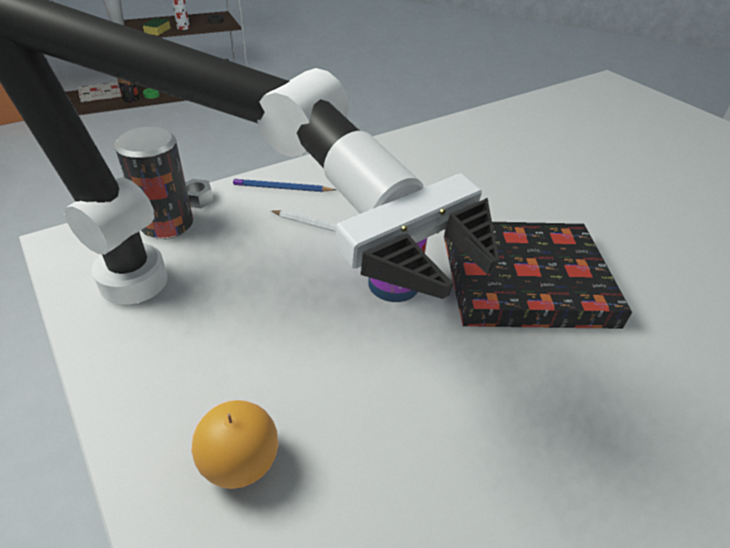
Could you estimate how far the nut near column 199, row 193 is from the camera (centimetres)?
69.3 cm
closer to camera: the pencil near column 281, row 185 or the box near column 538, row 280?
the box
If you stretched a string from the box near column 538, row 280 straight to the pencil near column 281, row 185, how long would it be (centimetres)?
37.3 cm
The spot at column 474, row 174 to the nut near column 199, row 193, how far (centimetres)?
40.4 cm
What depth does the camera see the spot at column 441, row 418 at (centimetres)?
48.2 cm
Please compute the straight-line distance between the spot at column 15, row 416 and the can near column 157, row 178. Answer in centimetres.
93.2 cm
